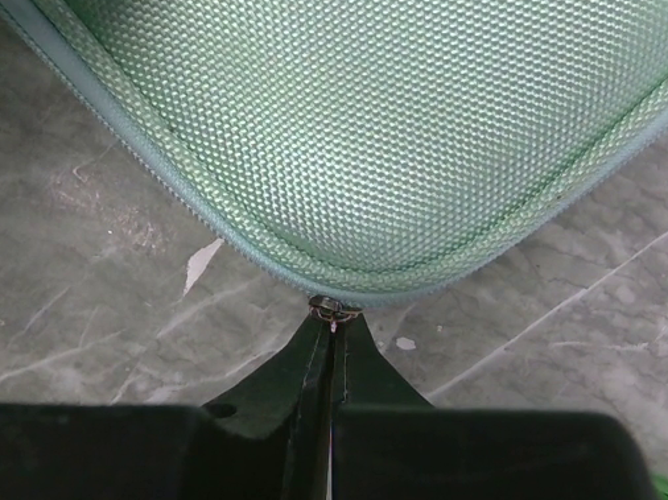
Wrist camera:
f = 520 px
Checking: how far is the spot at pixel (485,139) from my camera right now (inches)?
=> roughly 4.0 inches
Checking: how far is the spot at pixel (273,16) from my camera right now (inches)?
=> roughly 3.8 inches
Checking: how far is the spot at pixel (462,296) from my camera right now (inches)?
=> roughly 8.3 inches
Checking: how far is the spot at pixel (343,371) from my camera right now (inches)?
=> roughly 3.7 inches
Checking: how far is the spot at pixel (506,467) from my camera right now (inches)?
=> roughly 1.2 inches
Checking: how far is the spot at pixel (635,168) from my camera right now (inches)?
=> roughly 8.3 inches
